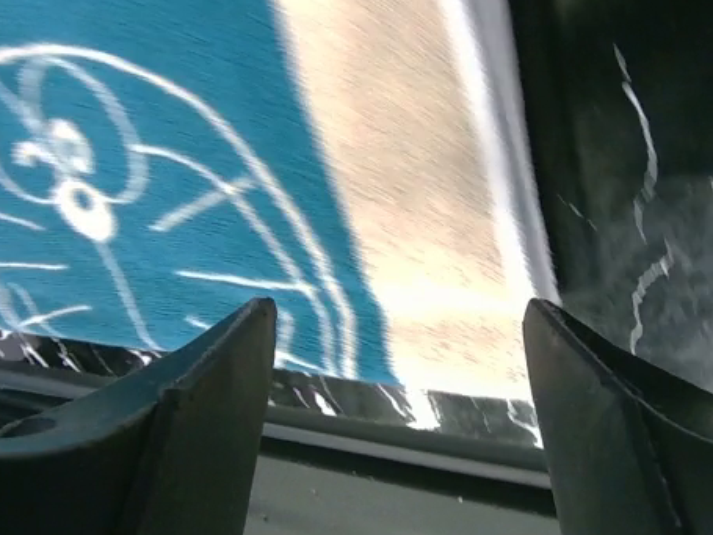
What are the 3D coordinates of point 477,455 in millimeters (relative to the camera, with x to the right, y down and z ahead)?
(51, 78, 257)

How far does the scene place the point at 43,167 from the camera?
24.5 centimetres

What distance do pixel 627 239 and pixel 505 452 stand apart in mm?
115

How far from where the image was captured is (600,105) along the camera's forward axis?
15.2 centimetres

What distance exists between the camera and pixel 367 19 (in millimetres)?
142

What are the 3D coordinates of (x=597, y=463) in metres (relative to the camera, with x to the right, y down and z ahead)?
(0.038, 0.030, 0.094)

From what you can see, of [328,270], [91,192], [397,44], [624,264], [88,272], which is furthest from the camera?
[88,272]

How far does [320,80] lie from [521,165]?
0.184 ft

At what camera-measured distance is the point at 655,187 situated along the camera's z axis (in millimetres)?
157

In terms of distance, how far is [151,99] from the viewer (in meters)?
0.19

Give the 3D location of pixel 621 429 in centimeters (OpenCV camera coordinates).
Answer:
(3.7, 2.2, 8.3)

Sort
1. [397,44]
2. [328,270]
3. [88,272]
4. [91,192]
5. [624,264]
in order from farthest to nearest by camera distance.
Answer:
[88,272] > [91,192] > [328,270] > [624,264] > [397,44]

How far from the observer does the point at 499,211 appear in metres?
0.16

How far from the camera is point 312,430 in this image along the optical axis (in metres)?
0.31

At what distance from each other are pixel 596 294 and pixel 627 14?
8.4cm

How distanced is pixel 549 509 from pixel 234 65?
0.694 ft

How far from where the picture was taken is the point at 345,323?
0.669 ft

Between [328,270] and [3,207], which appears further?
[3,207]

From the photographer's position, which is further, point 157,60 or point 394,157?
point 157,60

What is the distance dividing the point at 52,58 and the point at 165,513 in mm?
175

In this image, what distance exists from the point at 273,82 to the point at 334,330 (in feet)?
0.28

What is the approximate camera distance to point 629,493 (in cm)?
8.1

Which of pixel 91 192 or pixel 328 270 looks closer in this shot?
pixel 328 270
